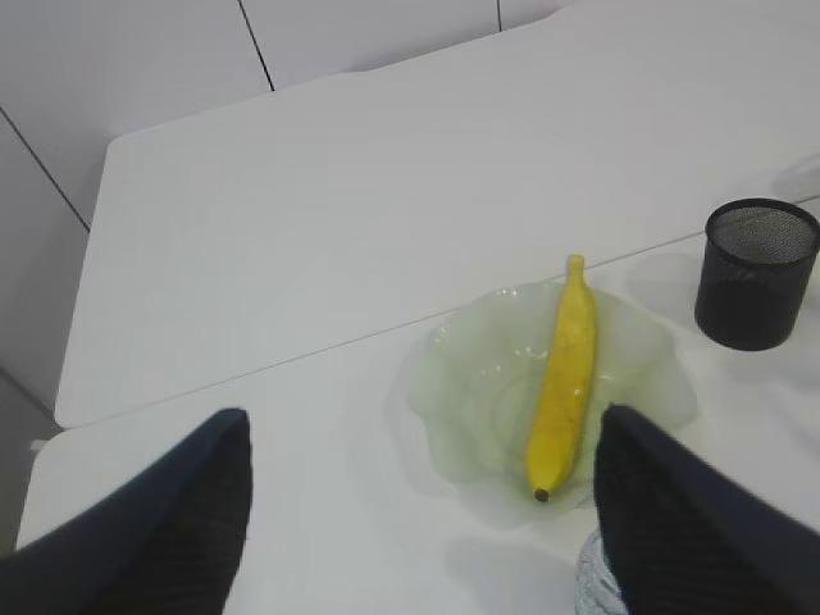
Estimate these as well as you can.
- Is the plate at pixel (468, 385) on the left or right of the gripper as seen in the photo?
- The plate at pixel (468, 385)? right.
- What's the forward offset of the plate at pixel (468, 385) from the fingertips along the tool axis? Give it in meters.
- Something like 0.392 meters.
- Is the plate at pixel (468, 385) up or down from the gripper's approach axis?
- Shift down.
